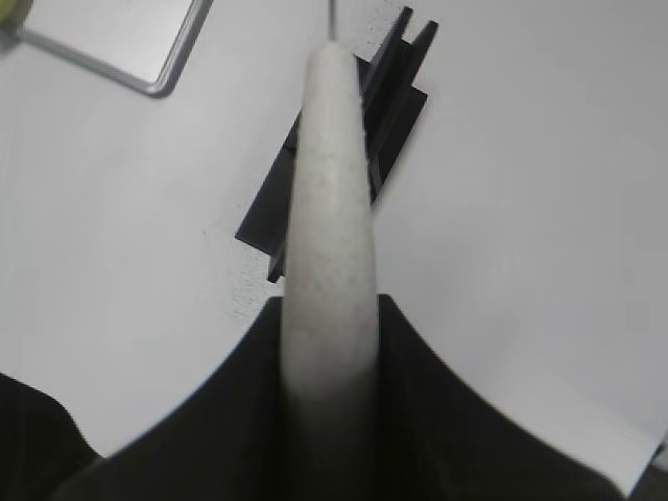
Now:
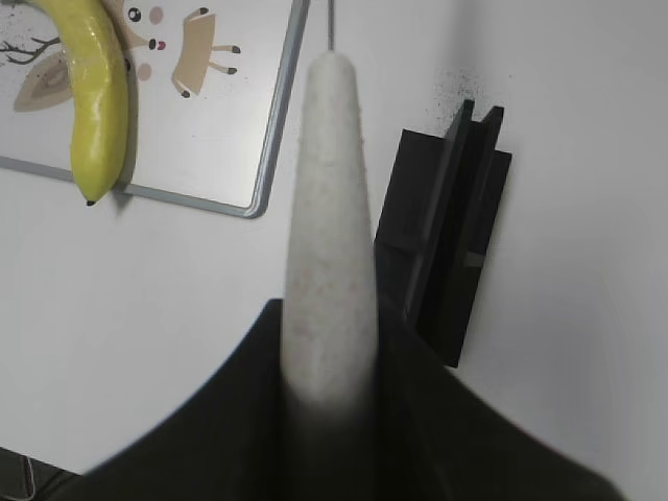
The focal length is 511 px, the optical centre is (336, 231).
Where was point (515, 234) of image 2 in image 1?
[412, 173]
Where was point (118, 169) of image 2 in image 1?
[10, 7]
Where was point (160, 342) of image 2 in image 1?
[24, 209]
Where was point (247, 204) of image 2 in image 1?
[153, 78]
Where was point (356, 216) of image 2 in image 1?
moved
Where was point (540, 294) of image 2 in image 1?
[421, 233]
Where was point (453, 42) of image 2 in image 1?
out of view
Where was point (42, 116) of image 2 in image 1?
out of view
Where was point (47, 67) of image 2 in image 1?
out of view
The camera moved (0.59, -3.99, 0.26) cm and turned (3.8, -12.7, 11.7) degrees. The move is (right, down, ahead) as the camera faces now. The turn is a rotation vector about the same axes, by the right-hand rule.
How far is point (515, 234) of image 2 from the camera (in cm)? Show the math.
In image 1: (412, 173)
Lens distortion: small
Corrected for the turn = (412, 173) rotated by (-3.8, 12.7, -11.7) degrees = (521, 178)
Shift in y = 178 - 234 = -56 px
Pixels from centre = 178 - 231 = -53 px
Depth = (focal length * move down - pixels from centre * move ahead) / shift = (511 * (-3.99) - (-53) * 0.26) / (-56) = (-2038.89 - (-13.78)) / (-56) = -2025.11 / (-56) = 36.2 cm
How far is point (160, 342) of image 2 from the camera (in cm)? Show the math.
In image 1: (24, 209)
Lens distortion: small
Corrected for the turn = (24, 209) rotated by (-3.8, 12.7, -11.7) degrees = (167, 290)
Shift in y = 290 - 342 = -52 px
Pixels from centre = 290 - 231 = 59 px
Depth = (focal length * move down - pixels from centre * move ahead) / shift = (511 * (-3.99) - 59 * 0.26) / (-52) = (-2038.89 - 15.34) / (-52) = -2054.23 / (-52) = 39.5 cm
